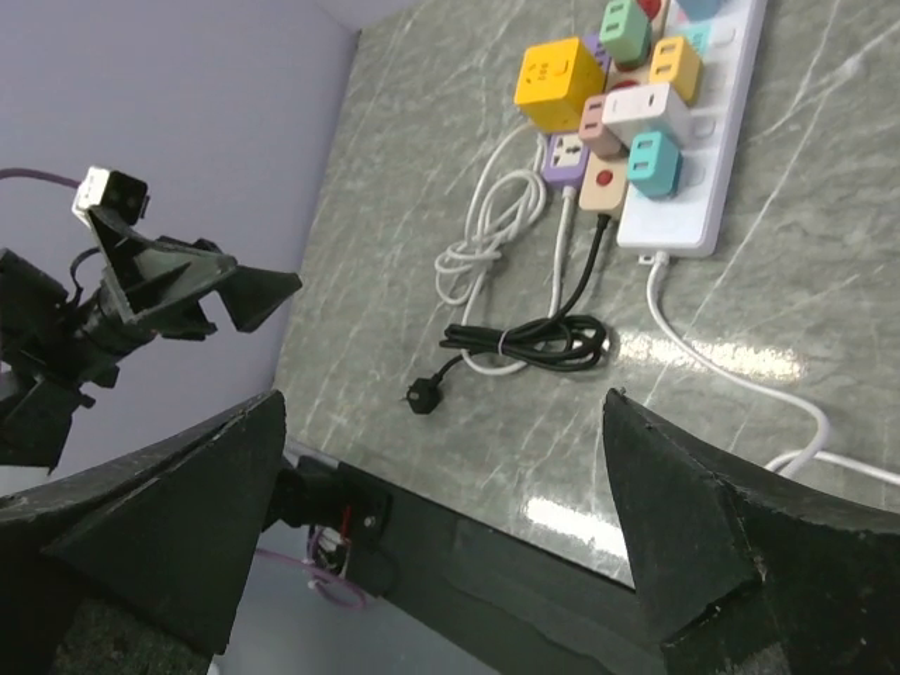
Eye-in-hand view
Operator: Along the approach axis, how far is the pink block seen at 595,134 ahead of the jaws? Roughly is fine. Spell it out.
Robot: thirty-five centimetres
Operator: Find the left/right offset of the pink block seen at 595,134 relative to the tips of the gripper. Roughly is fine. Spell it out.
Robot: right twelve centimetres
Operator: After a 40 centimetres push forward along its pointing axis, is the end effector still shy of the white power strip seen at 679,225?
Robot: no
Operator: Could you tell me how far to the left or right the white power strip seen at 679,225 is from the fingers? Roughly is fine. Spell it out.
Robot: right eighteen centimetres
